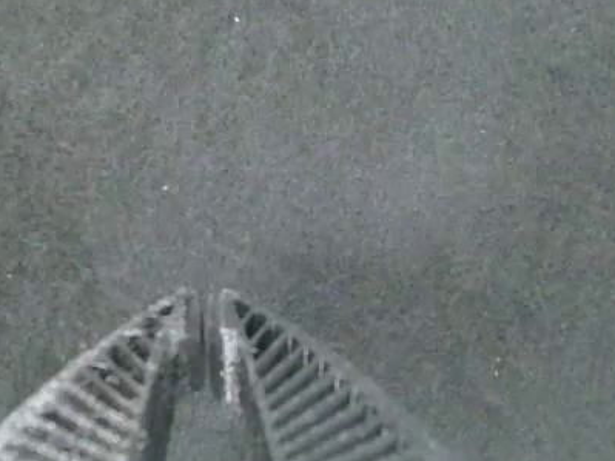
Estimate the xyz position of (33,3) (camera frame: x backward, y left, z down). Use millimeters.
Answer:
(-149, 60, -50)

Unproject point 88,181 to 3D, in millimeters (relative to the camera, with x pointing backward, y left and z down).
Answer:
(-152, 48, -11)

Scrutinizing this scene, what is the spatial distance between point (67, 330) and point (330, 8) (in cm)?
9.6

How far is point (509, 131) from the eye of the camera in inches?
7.03

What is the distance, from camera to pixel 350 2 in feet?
0.551

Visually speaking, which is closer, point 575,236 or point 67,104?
point 67,104

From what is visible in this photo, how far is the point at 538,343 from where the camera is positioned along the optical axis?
18.0 cm

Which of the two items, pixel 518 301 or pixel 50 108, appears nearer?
pixel 50 108

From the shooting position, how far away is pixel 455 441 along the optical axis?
17.3 cm

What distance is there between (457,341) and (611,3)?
0.315 feet

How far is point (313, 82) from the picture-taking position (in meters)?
0.165

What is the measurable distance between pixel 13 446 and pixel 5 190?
72 mm

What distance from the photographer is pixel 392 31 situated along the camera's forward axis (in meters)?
0.171

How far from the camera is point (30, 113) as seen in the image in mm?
149

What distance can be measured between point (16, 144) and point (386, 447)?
10.2 cm

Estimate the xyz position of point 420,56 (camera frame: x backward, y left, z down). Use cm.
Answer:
(-17.3, -2.7, -4.2)

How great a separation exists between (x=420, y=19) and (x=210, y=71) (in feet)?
0.176

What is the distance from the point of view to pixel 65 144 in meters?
0.151

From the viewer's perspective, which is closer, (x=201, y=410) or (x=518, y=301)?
(x=201, y=410)

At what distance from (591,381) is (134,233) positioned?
0.392ft

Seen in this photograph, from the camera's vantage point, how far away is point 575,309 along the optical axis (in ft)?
0.600
